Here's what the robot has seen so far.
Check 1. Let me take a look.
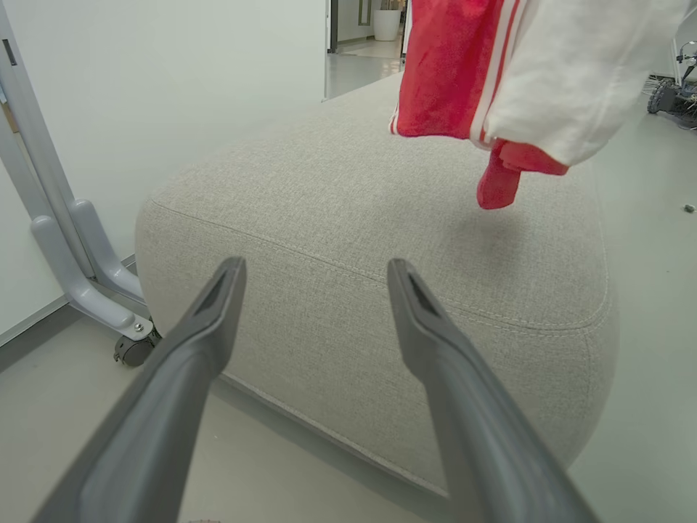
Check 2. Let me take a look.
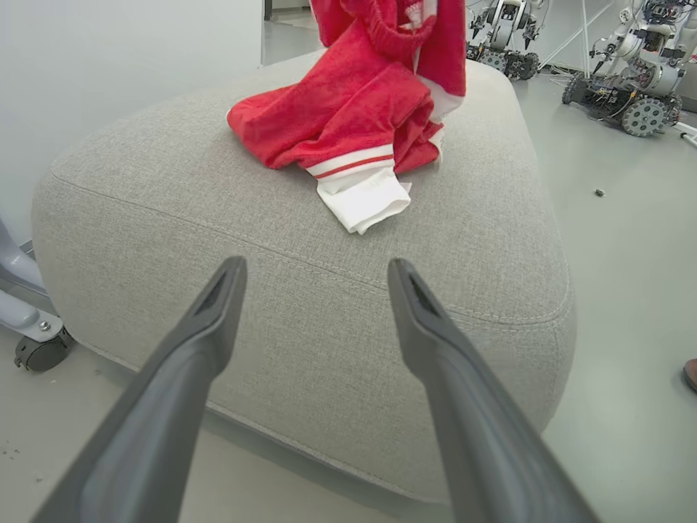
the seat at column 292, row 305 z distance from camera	0.267m
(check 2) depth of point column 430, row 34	0.288m
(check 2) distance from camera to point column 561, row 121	1.907m
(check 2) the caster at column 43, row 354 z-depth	0.455m
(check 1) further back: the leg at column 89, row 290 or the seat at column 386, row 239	the leg
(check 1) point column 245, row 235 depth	0.354m
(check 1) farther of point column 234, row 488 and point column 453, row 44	point column 234, row 488
